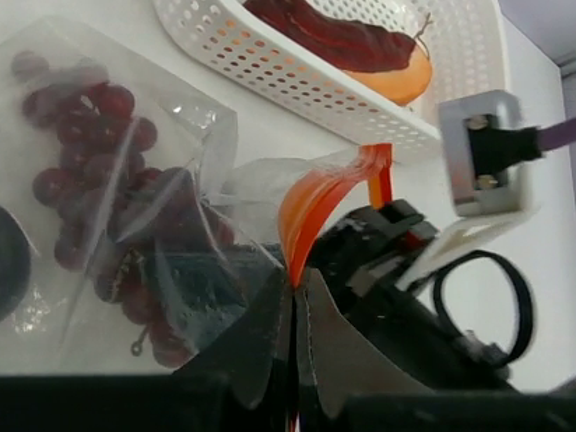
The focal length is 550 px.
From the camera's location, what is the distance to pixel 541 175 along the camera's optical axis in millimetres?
718

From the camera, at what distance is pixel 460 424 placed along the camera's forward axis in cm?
3.2

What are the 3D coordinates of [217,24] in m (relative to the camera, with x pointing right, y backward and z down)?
(-0.043, -0.333, -0.117)

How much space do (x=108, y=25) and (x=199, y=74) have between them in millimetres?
69

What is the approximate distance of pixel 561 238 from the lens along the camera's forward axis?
2.316 ft

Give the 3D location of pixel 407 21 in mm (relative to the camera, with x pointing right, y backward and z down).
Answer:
(127, -578, -207)

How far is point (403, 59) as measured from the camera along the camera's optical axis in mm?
511

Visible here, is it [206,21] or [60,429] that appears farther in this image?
[206,21]

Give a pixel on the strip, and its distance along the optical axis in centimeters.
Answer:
[319, 206], 13.9 centimeters

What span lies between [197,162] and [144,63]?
0.246 ft

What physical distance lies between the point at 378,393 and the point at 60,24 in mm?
357

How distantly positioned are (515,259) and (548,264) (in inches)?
3.14

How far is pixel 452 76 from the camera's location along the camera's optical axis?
21.87 inches

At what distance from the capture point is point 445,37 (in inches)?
22.45

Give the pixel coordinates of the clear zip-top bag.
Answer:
(4,143)

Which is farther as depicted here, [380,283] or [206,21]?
[206,21]

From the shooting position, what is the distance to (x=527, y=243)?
642 mm

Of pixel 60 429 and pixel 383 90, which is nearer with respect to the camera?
pixel 60 429

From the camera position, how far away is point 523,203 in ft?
0.568

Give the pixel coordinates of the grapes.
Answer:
[95,178]
